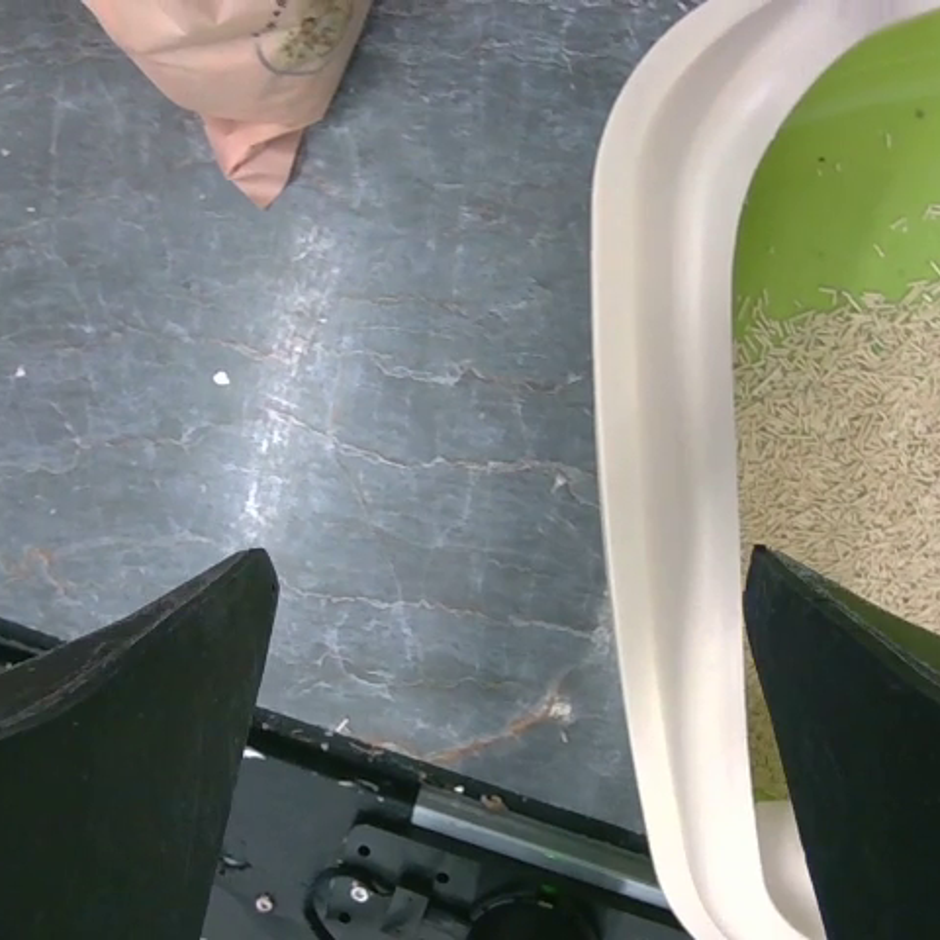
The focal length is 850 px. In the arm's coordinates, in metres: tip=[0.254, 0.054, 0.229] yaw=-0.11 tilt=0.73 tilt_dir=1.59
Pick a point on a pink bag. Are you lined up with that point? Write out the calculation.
Pink bag: at (241, 57)
Going straight down, the gripper lands at: (572, 431)
Gap right in the picture ≈ -0.108 m
Gap up in the picture ≈ 0.136 m
Picture right, in the arm's axes = (cos(yaw), sin(yaw)) = (cos(-0.11), sin(-0.11)) = (0.994, -0.110)
Picture up, in the arm's axes = (-sin(yaw), cos(yaw)) = (0.110, 0.994)
Move = gap right × picture right + gap up × picture up = -0.108 × (0.994, -0.110) + 0.136 × (0.110, 0.994) = (-0.092, 0.147) m
Target = tip + move = (0.254, 0.054) + (-0.092, 0.147) = (0.162, 0.201) m
Distance to move = √((-0.092)² + 0.147²) = 0.173 m
Lined up (within 0.02 m)? 0.173 ≥ 0.02, so no
